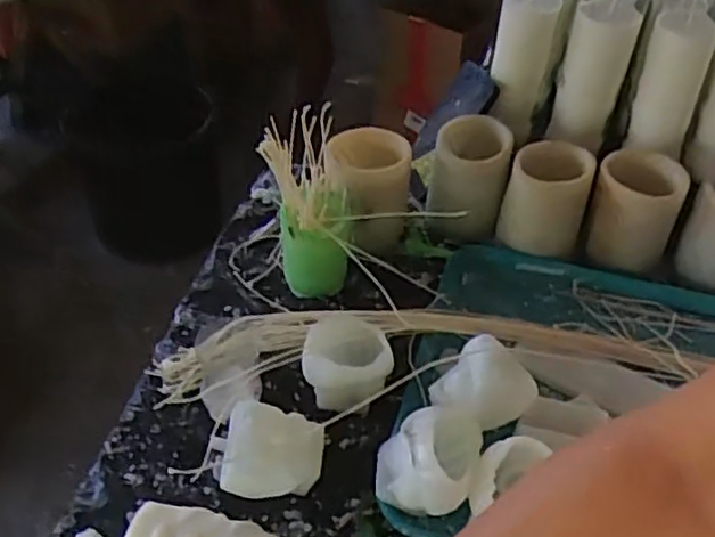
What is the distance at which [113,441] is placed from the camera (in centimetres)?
67.3

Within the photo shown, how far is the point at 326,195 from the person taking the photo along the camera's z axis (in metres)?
0.765

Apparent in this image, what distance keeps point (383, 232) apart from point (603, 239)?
0.775 ft

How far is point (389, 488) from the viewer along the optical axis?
0.595 meters

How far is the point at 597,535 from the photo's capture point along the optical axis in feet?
1.194

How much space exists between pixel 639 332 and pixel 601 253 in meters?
0.101

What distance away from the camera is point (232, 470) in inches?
23.26

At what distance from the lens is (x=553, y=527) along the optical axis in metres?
0.376

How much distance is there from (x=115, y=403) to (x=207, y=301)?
4.567 ft

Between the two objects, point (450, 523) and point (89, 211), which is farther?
point (89, 211)

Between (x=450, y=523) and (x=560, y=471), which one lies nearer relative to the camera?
(x=560, y=471)

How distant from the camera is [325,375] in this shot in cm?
65.7

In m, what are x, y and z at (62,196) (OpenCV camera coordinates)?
(-0.813, -0.197, 2.059)

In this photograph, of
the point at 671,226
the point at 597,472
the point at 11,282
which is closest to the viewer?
the point at 597,472

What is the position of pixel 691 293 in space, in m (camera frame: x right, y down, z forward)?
(0.350, 0.026, 0.778)

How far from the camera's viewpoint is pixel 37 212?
2009 millimetres

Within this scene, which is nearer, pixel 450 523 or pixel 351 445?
pixel 450 523

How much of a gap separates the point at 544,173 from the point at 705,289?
0.215 m

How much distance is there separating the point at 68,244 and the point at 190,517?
1649 mm

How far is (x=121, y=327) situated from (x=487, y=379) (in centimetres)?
169.1

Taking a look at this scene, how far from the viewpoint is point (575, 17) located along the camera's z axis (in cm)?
80.5

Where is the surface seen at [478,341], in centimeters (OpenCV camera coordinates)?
(10.5, 6.3, 64.3)

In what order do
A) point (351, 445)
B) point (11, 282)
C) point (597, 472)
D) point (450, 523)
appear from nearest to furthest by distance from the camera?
point (597, 472) → point (450, 523) → point (351, 445) → point (11, 282)
